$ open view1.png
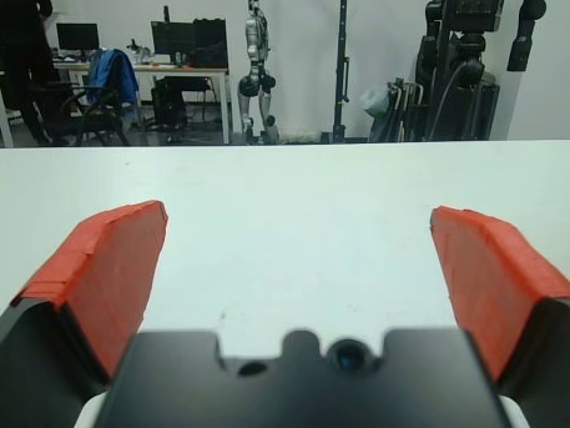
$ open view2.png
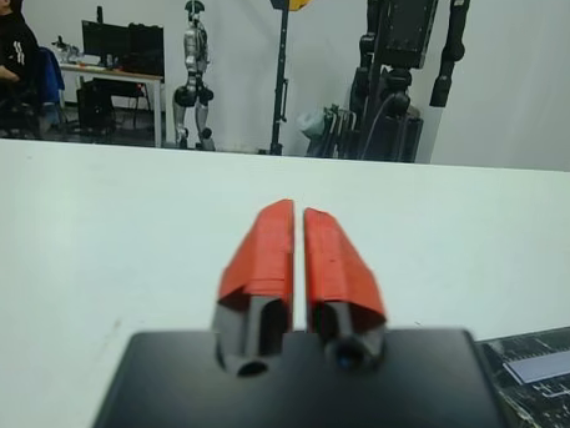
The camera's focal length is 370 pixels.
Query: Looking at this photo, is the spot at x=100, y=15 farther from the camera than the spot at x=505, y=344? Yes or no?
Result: yes
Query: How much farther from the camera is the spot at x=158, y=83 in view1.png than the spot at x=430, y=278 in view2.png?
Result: 3.28 m
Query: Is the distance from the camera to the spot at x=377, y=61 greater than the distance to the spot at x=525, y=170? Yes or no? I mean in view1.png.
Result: yes
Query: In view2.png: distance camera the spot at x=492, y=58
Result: 2.36 m
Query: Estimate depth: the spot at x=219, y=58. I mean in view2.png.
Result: 2.89 m
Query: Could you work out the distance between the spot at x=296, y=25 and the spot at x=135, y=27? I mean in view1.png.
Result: 1.96 m
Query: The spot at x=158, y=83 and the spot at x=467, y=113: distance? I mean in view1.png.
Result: 2.82 m
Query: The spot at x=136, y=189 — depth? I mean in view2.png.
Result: 0.48 m
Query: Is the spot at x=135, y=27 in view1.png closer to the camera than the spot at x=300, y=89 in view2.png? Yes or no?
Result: no
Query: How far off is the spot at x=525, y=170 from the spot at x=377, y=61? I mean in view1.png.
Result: 2.59 m
